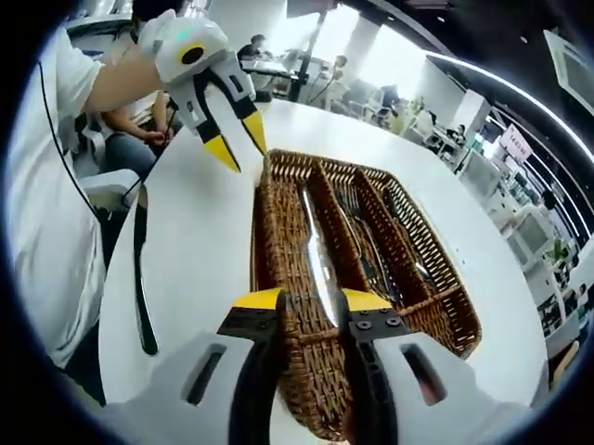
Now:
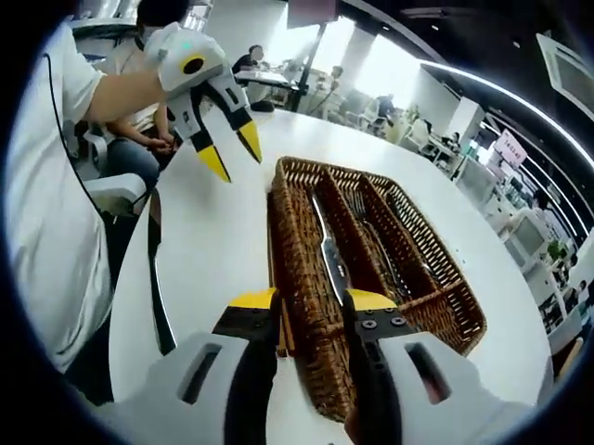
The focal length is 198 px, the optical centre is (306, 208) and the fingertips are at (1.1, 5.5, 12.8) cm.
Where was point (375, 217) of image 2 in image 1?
[369, 213]
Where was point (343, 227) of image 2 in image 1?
[333, 225]
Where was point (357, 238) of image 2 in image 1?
[345, 238]
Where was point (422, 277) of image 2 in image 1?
[416, 281]
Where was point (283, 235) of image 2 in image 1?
[265, 235]
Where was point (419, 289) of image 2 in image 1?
[411, 294]
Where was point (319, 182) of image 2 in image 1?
[311, 175]
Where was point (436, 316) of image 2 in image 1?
[429, 323]
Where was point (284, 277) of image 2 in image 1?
[265, 280]
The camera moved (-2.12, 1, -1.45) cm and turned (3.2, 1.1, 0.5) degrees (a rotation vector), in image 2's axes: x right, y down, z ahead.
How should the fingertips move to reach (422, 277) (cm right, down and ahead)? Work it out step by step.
In image 1: (416, 281)
Lens distortion: large, but it mostly cancels out here
Without the rotation = (416, 281) rotated by (-3.2, -1.1, -0.5) degrees = (414, 292)
Disparity in y = 292 - 277 = 15 px
Pixels from centre = 292 - 208 = 84 px
Depth = (focal length * move down - pixels from centre * move ahead) / disparity = (198 * 1 - 84 * (-1.45)) / 15 = (198 - (-121.8)) / 15 = 319.8 / 15 = 21.3 cm
Right of the camera ≈ 15.0 cm
Down from the camera ≈ 9.0 cm
From the fingertips = (right, down, depth) - fingertips = (15.0, 9.0, 21.3) - (1.1, 5.5, 12.8) = (13.9, 3.5, 8.5) cm
Between the fingers? no
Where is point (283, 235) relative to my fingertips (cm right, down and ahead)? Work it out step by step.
In image 1: (265, 235)
Lens distortion: small
Without the rotation = (265, 235) rotated by (-3.2, -1.1, -0.5) degrees = (261, 247)
Disparity in x = 261 - 283 = -22 px
Pixels from centre = 261 - 306 = -45 px
Depth = (focal length * move right - pixels from centre * move ahead) / disparity = (198 * (-2.12) - (-45) * (-1.45)) / (-22) = (-419.76 - 65.25) / (-22) = -485.01 / (-22) = 22.0 cm
Right of the camera = (x - centre x) * depth / focal length = (283 - 306) * 22.0 / 198 = -2.6 cm
Down from the camera = (y - centre y) * depth / focal length = (235 - 208) * 22.0 / 198 = 3.0 cm
From the fingertips = (right, down, depth) - fingertips = (-2.6, 3.0, 22.0) - (1.1, 5.5, 12.8) = (-3.7, -2.5, 9.2) cm
Between the fingers? no
